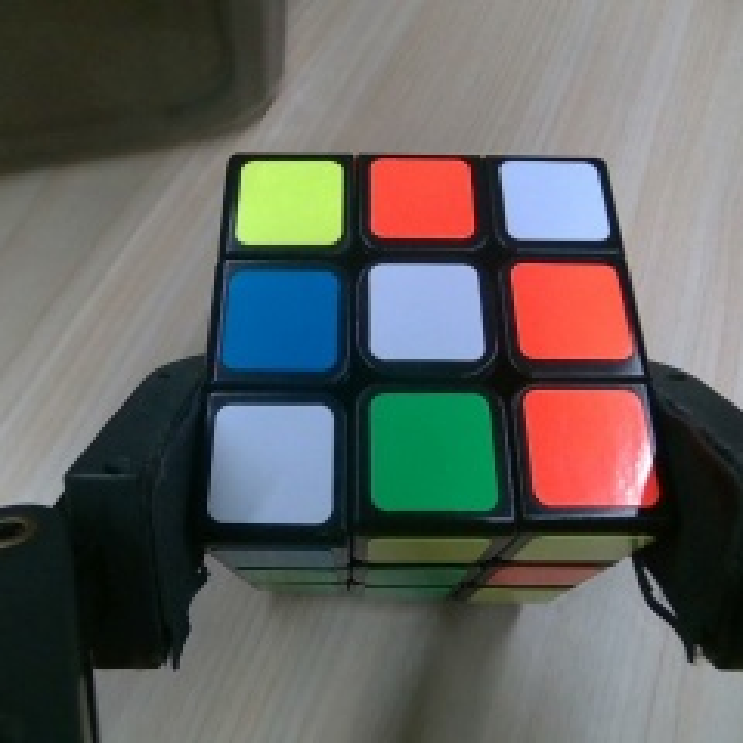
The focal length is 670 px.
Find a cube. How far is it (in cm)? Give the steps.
Pixel: (425, 311)
Opposite edges: (208, 379), (645, 379)
Size in pixels = 645 - 208 = 437 px
True size ≈ 5.5 cm
Distance = focal length · true size / size in pixels = 670 · 5.5 / 437 = 8.4 cm
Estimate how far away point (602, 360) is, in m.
0.09
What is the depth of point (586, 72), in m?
0.20
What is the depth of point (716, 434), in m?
0.07
